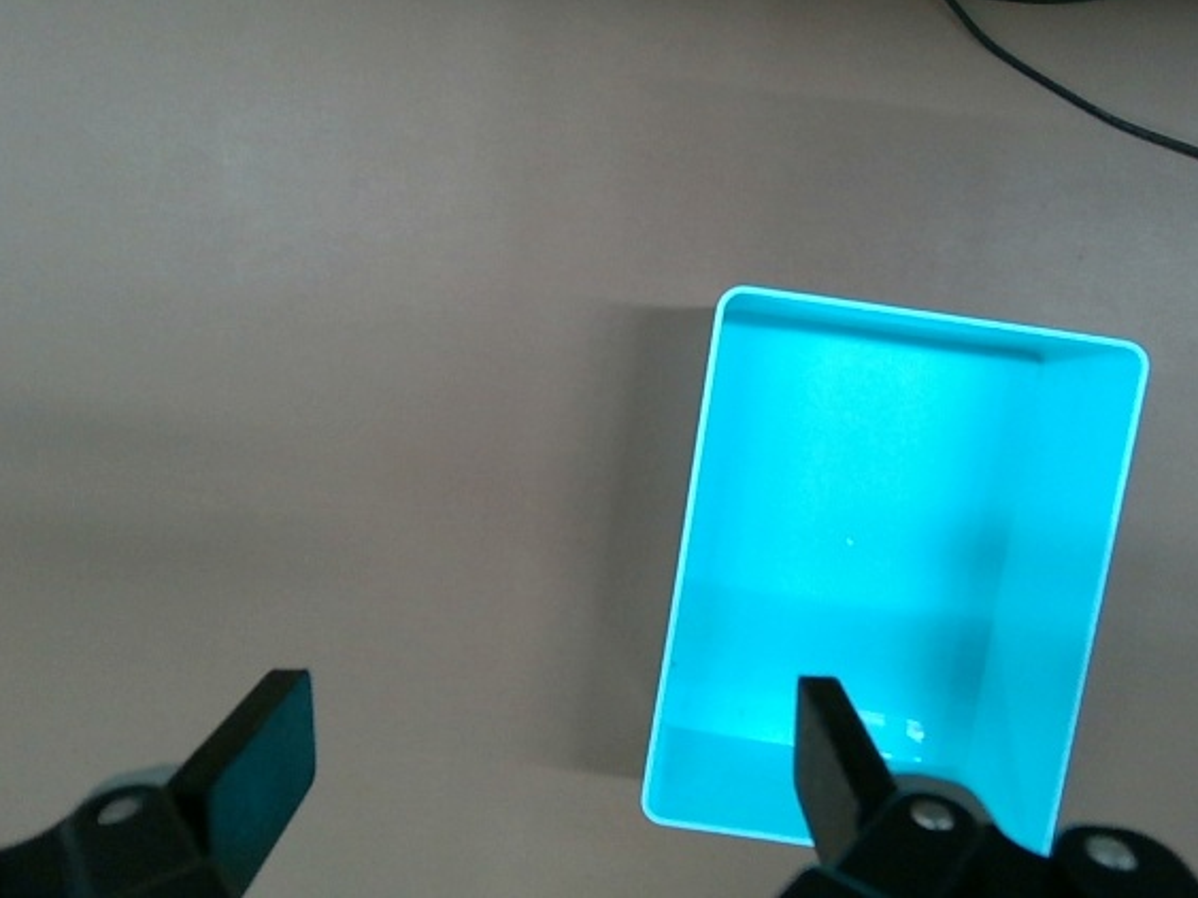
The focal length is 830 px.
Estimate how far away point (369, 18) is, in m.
0.535
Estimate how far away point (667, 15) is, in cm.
52.9
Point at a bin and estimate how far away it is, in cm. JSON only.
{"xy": [901, 560], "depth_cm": 55.3}
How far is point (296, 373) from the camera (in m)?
0.558
